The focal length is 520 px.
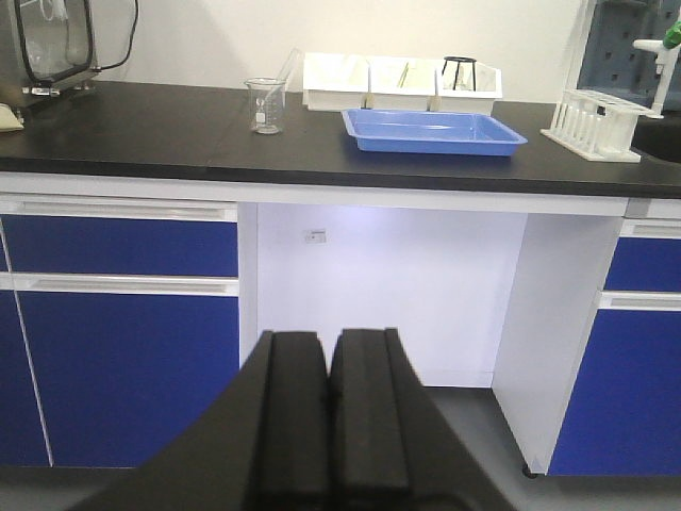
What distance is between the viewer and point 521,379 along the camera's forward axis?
1297 mm

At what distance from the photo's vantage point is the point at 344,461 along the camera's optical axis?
0.074 m

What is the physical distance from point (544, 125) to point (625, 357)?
544mm

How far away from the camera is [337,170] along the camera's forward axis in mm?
847

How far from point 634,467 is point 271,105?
42.89 inches

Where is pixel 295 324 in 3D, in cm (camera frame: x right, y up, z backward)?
(-9.2, -23.9, -139.4)

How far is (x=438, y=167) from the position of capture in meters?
0.889

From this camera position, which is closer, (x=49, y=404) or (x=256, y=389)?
(x=256, y=389)

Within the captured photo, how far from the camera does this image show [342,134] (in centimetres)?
106.1

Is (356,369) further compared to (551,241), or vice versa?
(551,241)

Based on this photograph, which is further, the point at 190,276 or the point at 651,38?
the point at 651,38

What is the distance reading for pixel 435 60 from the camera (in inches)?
55.30

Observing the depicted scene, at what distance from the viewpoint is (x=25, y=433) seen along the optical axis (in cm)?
105.3

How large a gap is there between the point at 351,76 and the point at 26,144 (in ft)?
2.720

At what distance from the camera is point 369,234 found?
4.244ft

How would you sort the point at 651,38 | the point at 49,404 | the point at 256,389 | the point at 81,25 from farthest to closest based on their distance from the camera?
1. the point at 651,38
2. the point at 81,25
3. the point at 49,404
4. the point at 256,389

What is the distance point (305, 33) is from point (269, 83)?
506mm

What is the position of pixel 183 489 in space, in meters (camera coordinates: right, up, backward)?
(-0.018, -0.031, -0.064)

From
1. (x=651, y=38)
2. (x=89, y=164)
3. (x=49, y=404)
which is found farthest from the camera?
(x=651, y=38)

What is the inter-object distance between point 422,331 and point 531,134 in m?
0.583

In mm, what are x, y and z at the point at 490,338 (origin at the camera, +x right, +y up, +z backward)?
(435, -281, -1429)

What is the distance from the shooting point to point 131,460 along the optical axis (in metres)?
1.089

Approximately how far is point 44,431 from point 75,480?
0.190m
